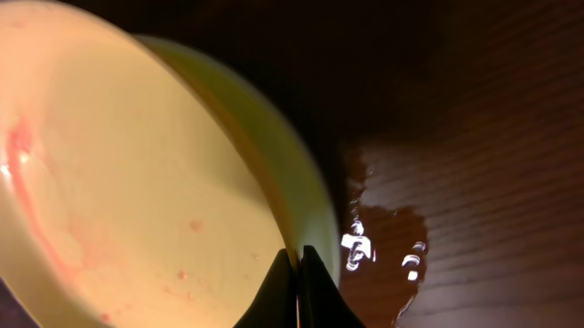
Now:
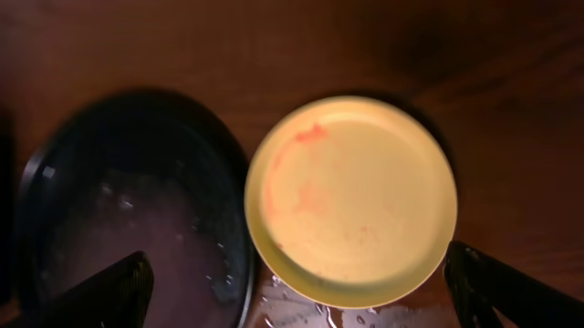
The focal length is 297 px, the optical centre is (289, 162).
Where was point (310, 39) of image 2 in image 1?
out of view
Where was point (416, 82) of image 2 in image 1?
out of view
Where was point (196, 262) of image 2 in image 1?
out of view
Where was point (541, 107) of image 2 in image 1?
out of view
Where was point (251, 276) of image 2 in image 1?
out of view
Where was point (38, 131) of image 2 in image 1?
out of view
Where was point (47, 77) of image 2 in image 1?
out of view
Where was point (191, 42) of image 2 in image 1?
out of view
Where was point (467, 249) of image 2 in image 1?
on the gripper
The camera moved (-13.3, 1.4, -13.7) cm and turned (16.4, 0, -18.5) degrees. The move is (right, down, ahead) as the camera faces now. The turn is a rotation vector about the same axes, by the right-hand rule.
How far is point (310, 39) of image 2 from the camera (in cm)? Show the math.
In image 1: out of view, so can't triangulate
Estimated depth ≈ 31.0 cm
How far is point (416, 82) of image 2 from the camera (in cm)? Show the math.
In image 1: out of view, so can't triangulate
Estimated depth ≈ 27.6 cm
